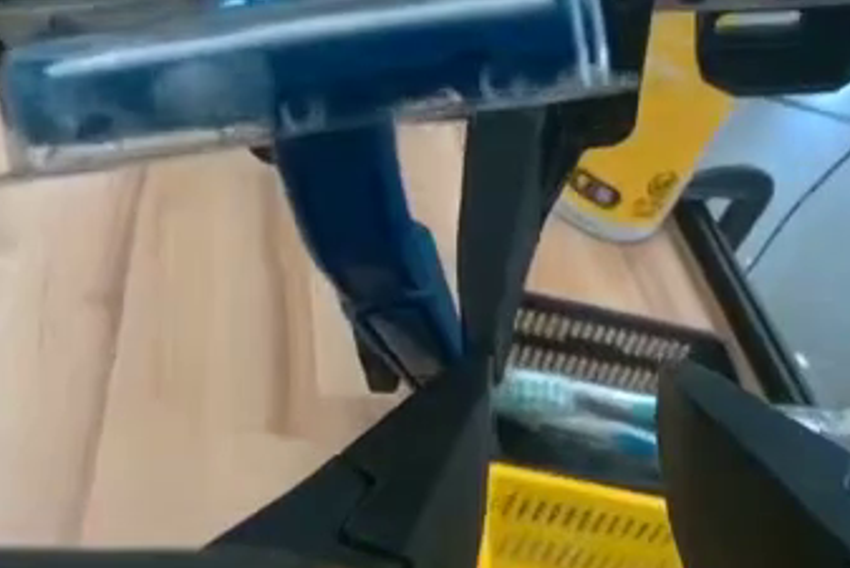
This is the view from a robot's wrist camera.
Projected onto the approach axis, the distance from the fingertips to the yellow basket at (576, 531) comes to 0.195 m.
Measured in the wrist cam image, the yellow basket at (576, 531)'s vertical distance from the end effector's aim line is 0.186 m down.
